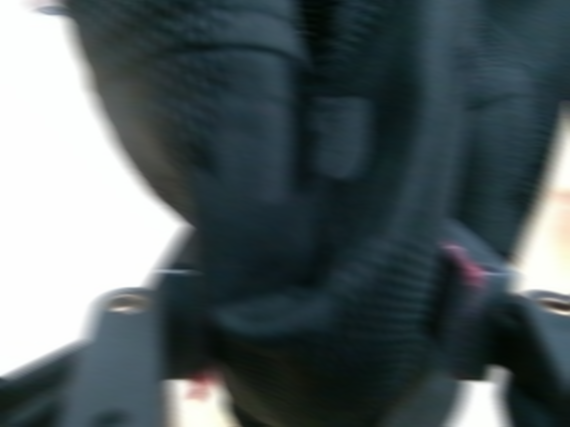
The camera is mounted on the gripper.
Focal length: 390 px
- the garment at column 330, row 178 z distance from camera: 9 centimeters
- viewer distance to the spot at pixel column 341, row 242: 9 centimeters
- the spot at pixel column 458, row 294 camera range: 8 centimeters
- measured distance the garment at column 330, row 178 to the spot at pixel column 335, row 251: 2 centimeters
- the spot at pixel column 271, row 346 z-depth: 8 centimeters
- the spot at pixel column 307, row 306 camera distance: 9 centimeters
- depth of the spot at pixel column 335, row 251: 9 centimeters
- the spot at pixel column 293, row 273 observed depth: 9 centimeters
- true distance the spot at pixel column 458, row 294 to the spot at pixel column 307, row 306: 3 centimeters
